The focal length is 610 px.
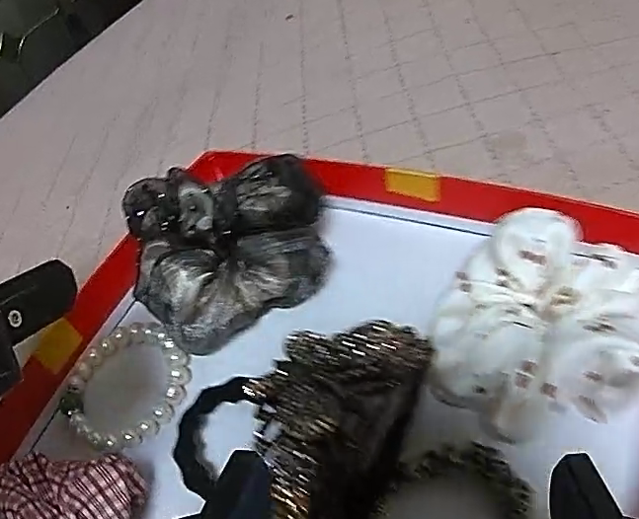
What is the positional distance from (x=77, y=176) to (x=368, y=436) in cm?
34.6

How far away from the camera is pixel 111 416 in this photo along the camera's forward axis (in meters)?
0.256

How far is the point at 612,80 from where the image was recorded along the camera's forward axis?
33.8 centimetres

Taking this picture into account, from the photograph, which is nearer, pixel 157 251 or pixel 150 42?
pixel 157 251

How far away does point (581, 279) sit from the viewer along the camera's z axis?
20.3cm

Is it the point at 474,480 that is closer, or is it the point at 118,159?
the point at 474,480

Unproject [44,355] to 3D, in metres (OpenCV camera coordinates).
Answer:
(-0.132, 0.043, 0.266)

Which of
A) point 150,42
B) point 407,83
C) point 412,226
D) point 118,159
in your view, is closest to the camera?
point 412,226

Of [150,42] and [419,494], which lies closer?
[419,494]

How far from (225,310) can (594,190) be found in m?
0.184

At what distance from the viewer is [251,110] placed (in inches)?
16.43

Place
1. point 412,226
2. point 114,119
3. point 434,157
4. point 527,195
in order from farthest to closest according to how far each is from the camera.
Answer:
point 114,119 > point 434,157 > point 412,226 > point 527,195

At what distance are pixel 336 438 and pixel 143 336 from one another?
140 millimetres

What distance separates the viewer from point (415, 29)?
0.433m

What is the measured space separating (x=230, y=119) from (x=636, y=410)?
1.062ft

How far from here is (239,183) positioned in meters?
0.264

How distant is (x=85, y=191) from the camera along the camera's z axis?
16.32 inches

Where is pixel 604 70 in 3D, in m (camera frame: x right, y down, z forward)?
(0.179, -0.126, 0.347)

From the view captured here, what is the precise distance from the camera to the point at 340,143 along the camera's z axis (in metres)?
0.358

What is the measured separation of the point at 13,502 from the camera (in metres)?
0.197

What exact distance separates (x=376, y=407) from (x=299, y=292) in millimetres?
91

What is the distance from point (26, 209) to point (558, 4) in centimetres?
44.2

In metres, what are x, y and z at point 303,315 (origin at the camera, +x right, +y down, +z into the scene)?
(-0.007, 0.024, 0.264)
